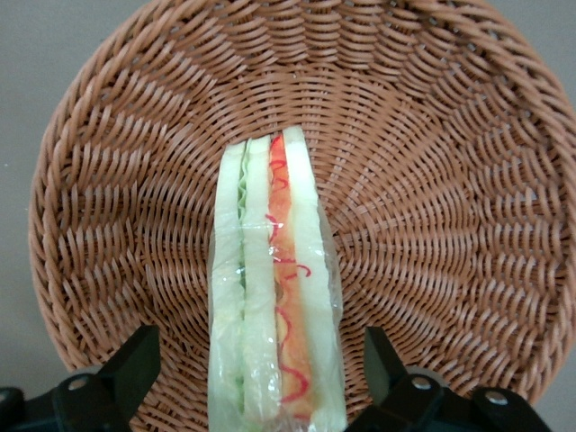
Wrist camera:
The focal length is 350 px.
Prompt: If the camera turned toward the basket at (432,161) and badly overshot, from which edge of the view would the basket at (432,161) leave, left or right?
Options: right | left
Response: left

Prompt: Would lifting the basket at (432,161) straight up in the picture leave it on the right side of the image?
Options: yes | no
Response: yes

